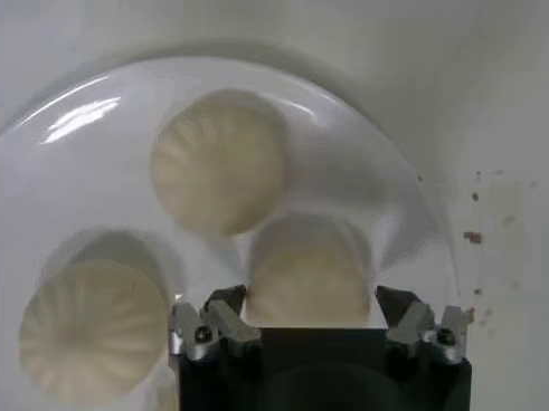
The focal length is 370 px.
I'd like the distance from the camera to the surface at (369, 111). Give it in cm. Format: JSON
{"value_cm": 26.0}
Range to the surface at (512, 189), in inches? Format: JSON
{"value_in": 10.6}
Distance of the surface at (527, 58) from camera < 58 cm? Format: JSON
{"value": true}
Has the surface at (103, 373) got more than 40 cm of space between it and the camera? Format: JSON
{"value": false}
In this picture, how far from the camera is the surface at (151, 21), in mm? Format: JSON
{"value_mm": 251}
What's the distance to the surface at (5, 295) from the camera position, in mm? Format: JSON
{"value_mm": 225}
